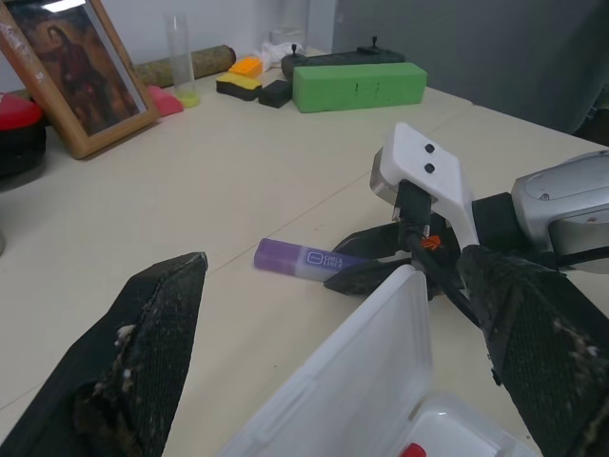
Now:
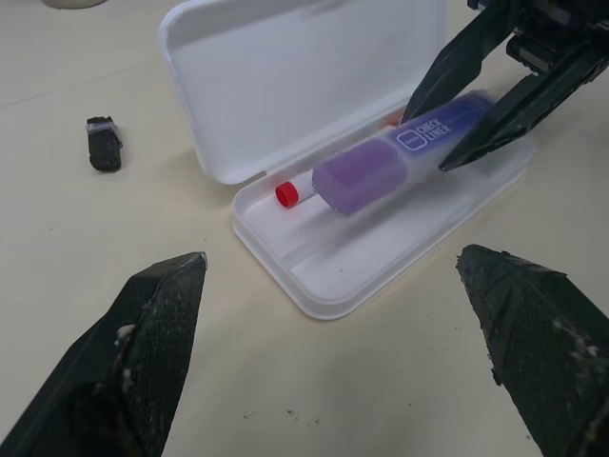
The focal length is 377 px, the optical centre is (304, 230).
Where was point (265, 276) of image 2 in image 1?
out of view
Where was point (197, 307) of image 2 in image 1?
on the gripper
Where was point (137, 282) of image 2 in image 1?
on the gripper
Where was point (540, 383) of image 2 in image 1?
on the gripper
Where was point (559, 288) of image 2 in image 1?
on the gripper
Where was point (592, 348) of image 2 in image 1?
on the gripper
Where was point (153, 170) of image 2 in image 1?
out of view
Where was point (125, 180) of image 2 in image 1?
out of view
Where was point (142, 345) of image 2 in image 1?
on the gripper
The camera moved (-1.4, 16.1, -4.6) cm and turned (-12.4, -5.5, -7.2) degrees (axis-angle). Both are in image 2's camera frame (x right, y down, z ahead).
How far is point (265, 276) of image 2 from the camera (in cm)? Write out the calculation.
Same point in image 1: out of view, so can't triangulate
Depth ≈ 19.3 cm
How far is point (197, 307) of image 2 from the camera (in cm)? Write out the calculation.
Same point in image 1: it moves with the camera, so can't triangulate
Depth ≈ 9.8 cm
